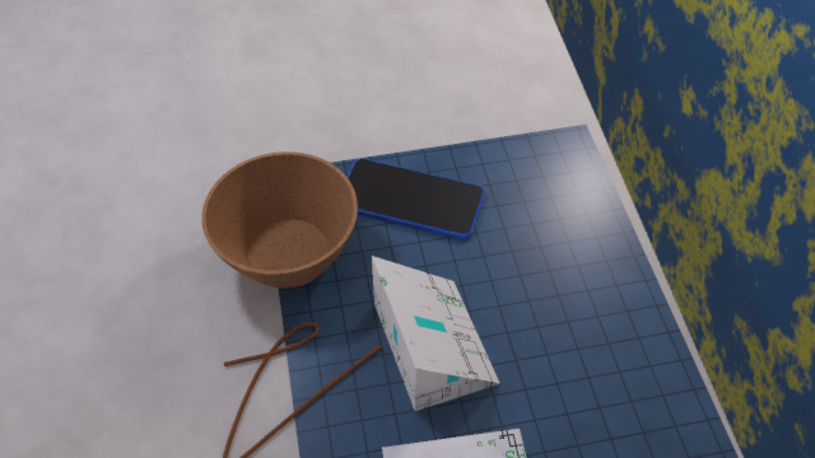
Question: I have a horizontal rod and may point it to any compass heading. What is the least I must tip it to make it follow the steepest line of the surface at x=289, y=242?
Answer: 0°

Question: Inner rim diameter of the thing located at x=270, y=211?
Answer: 146 millimeters

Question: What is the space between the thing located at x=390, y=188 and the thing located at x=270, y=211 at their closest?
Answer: 26 millimeters

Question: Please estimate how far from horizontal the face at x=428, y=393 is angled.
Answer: 90°

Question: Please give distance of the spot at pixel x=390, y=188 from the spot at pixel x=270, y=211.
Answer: 135 millimeters

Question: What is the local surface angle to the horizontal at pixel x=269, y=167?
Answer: 73°

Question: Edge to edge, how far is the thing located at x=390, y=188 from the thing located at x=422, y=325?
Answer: 54 millimeters

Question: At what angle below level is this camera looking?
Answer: 53°

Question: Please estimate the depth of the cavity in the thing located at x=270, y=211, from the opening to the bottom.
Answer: 73 millimeters

